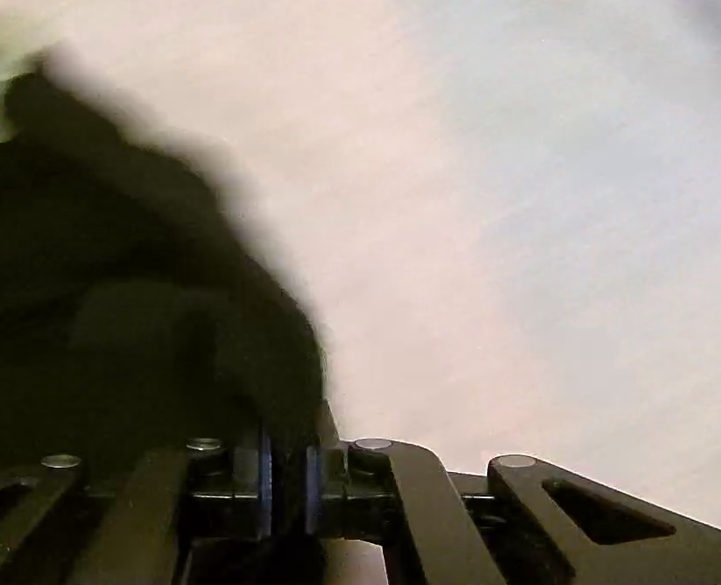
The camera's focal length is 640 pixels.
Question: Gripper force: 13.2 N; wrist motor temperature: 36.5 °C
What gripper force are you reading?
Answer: 13.2 N

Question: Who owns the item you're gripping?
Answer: I can't tell who owns it from the photo.

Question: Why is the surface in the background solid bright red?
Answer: It isn't; it's pale pinkish and bluish.

Question: Would the spot located at [548, 179] be more than 77 cm from the camera in this shot?
Answer: No

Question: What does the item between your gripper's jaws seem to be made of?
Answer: It seems to be made of soft fabric.

